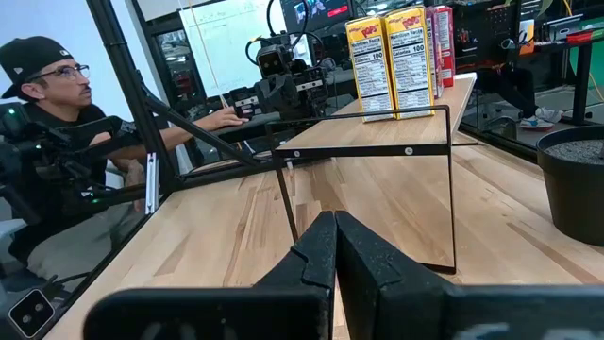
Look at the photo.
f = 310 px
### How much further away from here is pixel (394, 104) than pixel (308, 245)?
0.296 meters behind.

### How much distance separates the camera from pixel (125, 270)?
About 0.471 meters.

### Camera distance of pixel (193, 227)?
It's 0.565 meters away.

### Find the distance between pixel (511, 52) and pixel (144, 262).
My estimate is 2.468 meters.

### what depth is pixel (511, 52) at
The depth is 2.063 meters.

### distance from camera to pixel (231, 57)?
3.287 meters from the camera.

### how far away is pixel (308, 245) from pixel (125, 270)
Approximately 0.503 meters.

